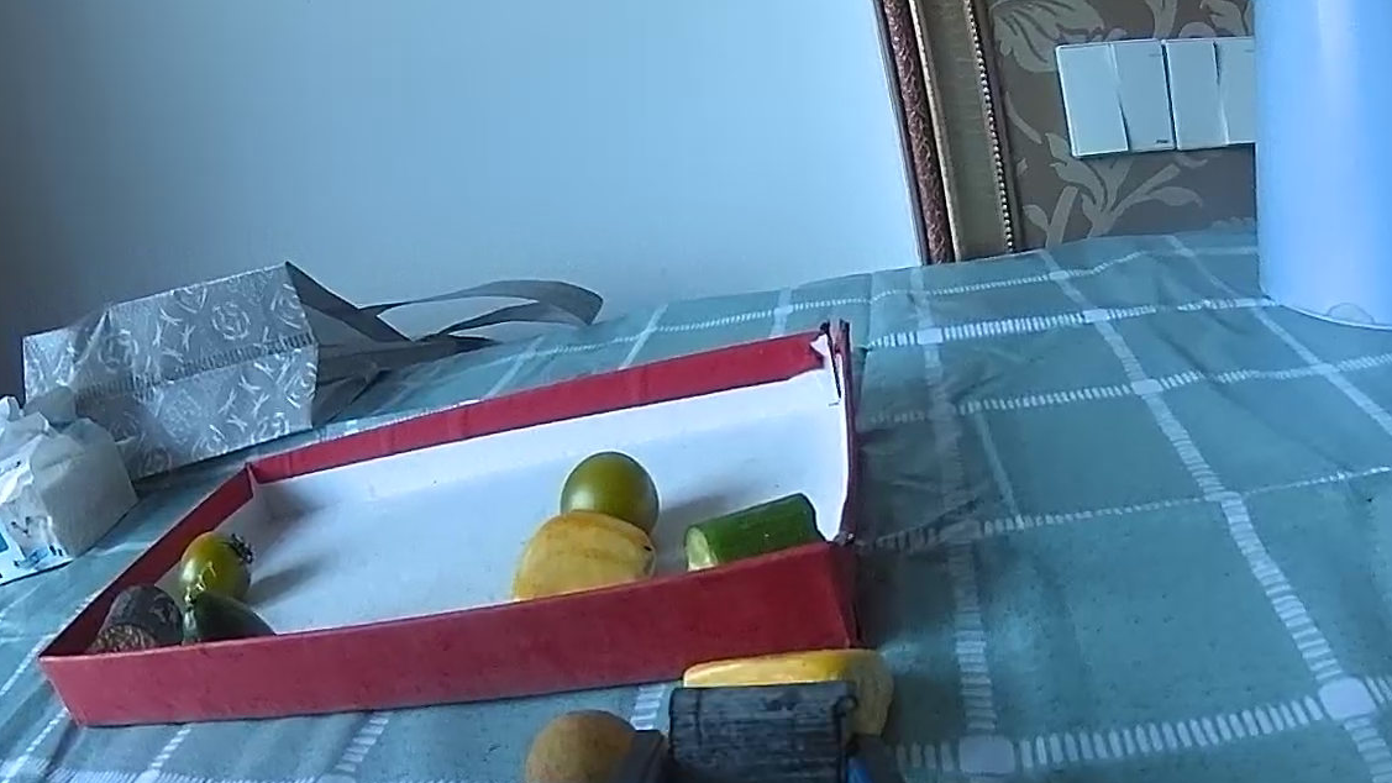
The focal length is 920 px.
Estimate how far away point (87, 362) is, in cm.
55.1
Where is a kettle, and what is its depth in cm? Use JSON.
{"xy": [1387, 195], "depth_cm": 35.4}
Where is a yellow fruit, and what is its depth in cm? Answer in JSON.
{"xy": [577, 547], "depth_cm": 28.5}
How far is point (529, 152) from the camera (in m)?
0.761
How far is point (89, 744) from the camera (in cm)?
28.6
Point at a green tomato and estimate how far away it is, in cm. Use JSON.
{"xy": [612, 485], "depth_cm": 31.5}
